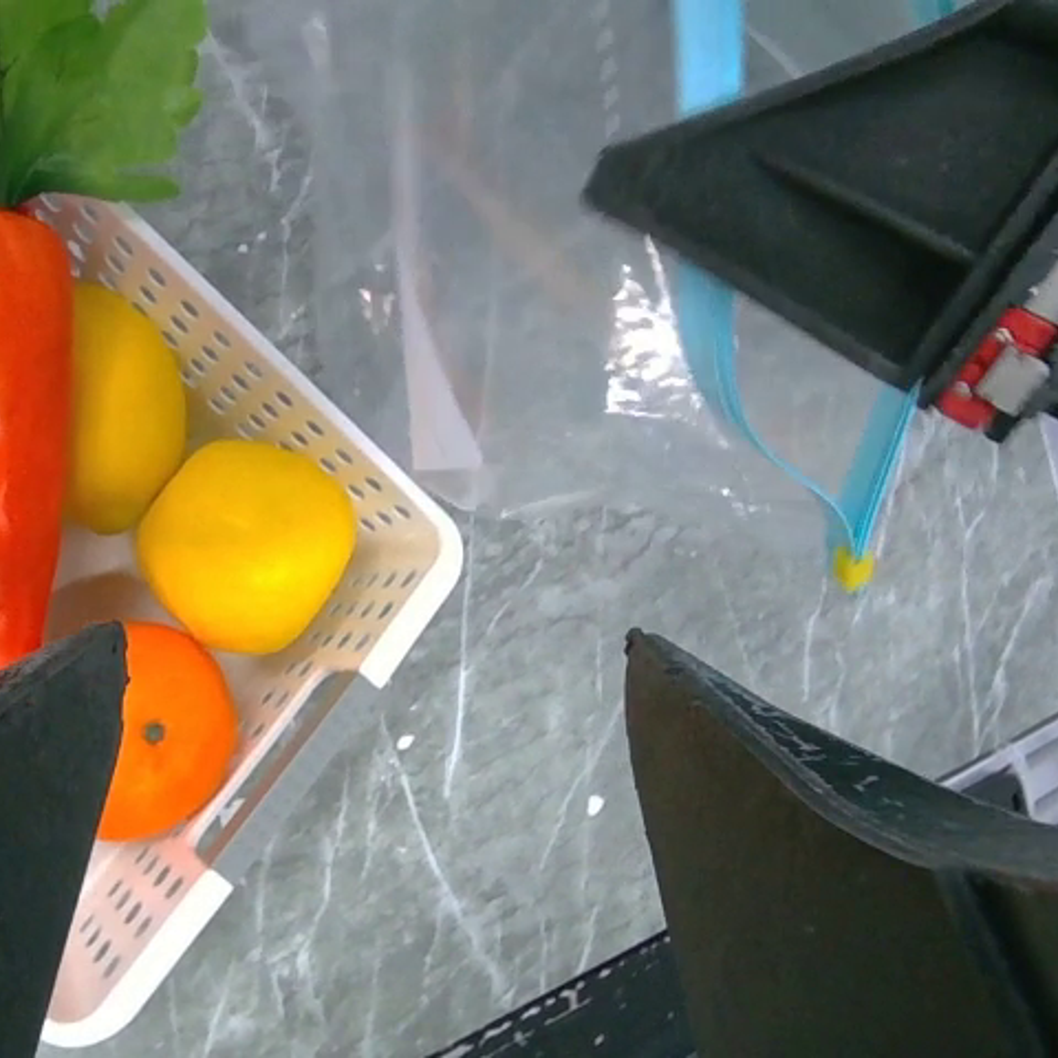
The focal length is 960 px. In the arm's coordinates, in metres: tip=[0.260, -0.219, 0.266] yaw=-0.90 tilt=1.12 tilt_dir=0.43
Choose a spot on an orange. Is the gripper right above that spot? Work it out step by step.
Orange: pixel (177, 699)
Spot straight below the gripper: (104, 675)
Error right in the picture ≈ 0.012 m
Error up in the picture ≈ -0.009 m
Picture right, in the arm's axes = (cos(yaw), sin(yaw)) = (cos(-0.90), sin(-0.90)) = (0.622, -0.783)
Picture up, in the arm's axes = (-sin(yaw), cos(yaw)) = (0.783, 0.622)
Move = error right * picture right + error up * picture up = 0.012 * (0.622, -0.783) + (-0.009) * (0.783, 0.622) = (0.000, -0.015) m
New position = tip + move = (0.260, -0.219) + (0.000, -0.015) = (0.260, -0.234) m
Length of the move = sqrt(0.000^2 + (-0.015)^2) = 0.015 m
Lined up (within 0.02 m)? 0.015 < 0.02, so yes
